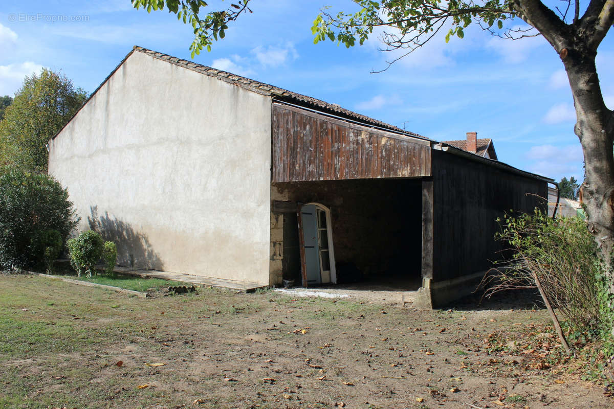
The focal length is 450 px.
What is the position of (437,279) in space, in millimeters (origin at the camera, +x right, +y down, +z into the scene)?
(2391, 1376, 8352)

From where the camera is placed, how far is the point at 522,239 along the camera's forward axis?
5867 mm

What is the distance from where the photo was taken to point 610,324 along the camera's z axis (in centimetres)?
438

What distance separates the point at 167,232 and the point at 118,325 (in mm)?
6026

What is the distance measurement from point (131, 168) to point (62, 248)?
3219mm

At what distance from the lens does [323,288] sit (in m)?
10.4

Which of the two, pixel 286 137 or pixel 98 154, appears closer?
pixel 286 137

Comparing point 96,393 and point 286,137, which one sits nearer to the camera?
point 96,393

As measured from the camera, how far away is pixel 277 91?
34.1 feet

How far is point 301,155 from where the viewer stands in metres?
9.69

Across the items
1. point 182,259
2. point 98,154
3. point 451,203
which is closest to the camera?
point 451,203

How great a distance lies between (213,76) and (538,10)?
817cm

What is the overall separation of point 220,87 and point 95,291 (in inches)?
217

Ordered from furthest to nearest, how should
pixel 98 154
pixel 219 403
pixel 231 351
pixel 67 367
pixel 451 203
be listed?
pixel 98 154, pixel 451 203, pixel 231 351, pixel 67 367, pixel 219 403

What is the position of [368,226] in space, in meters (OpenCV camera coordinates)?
(1.70, 0.61, 12.68)

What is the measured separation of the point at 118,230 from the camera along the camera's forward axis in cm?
1398

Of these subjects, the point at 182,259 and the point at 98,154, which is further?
the point at 98,154

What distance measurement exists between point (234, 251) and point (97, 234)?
3.86 metres

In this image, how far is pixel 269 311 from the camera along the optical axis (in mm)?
7980

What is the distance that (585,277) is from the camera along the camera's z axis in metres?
5.11

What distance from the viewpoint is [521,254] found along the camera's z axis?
18.4 ft

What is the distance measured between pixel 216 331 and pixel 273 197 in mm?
4133

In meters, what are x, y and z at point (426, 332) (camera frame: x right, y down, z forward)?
(1.72, 1.85, 6.56)
